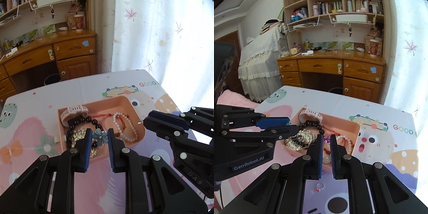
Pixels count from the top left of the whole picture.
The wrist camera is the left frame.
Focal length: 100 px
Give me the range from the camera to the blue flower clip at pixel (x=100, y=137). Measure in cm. About 12.8 cm.
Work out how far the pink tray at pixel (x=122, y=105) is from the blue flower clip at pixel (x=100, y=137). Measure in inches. Straight line: 6.8 in.
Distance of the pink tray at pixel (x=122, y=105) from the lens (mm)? I'd estimate 286 mm.
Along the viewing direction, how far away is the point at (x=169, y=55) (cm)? Around 27.7 cm.
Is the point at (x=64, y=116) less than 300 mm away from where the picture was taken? Yes
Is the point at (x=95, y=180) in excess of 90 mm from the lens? Yes
